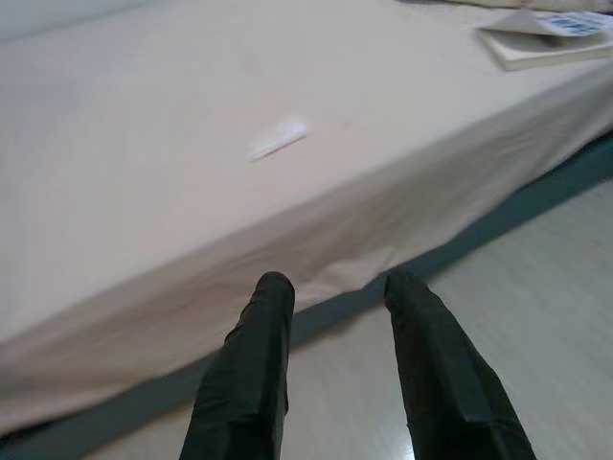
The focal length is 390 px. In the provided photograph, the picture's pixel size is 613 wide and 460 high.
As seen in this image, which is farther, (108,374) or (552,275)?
(552,275)

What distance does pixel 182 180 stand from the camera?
0.58 m

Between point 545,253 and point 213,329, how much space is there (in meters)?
0.79

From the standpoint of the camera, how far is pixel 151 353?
1.874ft

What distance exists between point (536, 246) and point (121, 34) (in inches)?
43.54

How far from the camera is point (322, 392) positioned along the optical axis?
777mm

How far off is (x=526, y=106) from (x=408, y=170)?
244 mm

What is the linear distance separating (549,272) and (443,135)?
20.47 inches

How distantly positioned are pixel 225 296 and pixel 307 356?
1.078 ft

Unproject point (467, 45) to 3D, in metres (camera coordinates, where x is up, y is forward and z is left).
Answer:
(0.348, 0.751, -0.301)

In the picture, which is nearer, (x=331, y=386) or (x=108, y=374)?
(x=108, y=374)

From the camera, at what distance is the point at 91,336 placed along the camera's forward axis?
499 mm

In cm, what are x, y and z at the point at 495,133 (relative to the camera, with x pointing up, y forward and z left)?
(15.2, 63.9, -30.1)

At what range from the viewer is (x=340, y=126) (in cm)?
62.7

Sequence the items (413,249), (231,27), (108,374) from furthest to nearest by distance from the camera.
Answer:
(231,27) → (413,249) → (108,374)

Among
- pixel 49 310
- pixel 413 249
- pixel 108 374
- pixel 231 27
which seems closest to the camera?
pixel 49 310

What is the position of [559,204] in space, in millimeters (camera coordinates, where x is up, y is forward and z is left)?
(58, 1028, -654)

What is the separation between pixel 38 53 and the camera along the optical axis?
0.88 metres

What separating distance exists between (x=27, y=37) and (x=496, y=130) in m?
1.06

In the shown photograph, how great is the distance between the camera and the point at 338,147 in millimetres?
596

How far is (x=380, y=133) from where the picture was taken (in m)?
0.61

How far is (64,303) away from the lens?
0.47m

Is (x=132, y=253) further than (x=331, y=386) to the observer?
No
